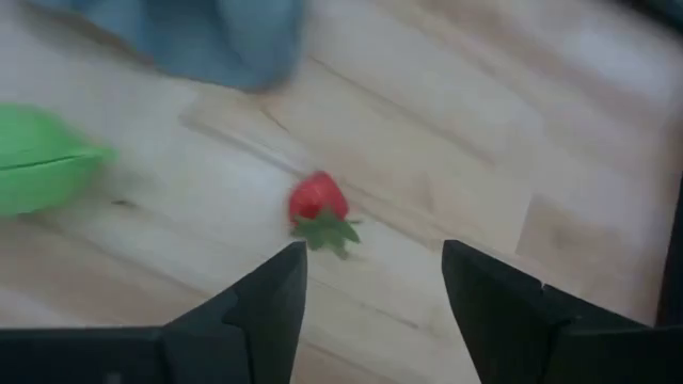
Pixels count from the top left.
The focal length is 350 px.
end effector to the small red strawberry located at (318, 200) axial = 3.0 inches
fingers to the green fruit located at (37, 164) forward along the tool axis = 1.6 inches
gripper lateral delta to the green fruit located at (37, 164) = 5.4 inches to the left
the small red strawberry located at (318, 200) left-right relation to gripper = left
